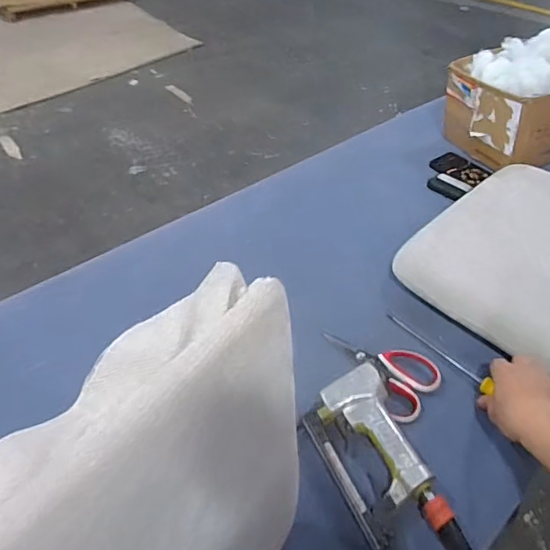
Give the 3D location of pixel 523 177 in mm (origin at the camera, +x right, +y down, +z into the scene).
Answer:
(500, -195, 950)

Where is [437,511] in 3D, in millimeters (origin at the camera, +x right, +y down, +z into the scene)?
(186, 258, 603)

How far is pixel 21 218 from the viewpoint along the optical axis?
2.364 meters

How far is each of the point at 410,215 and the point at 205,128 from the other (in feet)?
6.782

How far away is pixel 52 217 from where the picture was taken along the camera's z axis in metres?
2.337

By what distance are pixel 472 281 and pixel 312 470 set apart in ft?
1.182

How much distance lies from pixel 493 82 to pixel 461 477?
77.6cm

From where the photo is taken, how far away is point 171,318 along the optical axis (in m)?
0.380

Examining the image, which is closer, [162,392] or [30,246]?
[162,392]

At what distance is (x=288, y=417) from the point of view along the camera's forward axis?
1.515 feet

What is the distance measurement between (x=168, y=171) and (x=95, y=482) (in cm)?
243.8

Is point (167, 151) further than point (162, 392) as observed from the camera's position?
Yes

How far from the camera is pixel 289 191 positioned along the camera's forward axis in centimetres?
109.9

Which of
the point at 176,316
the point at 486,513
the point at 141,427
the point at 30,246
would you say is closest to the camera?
the point at 141,427

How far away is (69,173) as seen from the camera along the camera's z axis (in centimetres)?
259.3

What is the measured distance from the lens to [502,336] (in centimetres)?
73.3

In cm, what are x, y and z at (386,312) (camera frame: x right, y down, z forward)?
(18.4, 5.6, 83.2)

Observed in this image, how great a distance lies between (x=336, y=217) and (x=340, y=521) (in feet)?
1.783

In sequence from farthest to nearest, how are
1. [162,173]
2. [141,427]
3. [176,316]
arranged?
[162,173], [176,316], [141,427]

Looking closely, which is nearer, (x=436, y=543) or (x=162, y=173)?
(x=436, y=543)

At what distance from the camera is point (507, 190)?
92.4 centimetres

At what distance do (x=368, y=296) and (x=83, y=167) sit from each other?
84.56 inches

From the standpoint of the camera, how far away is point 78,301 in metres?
0.989
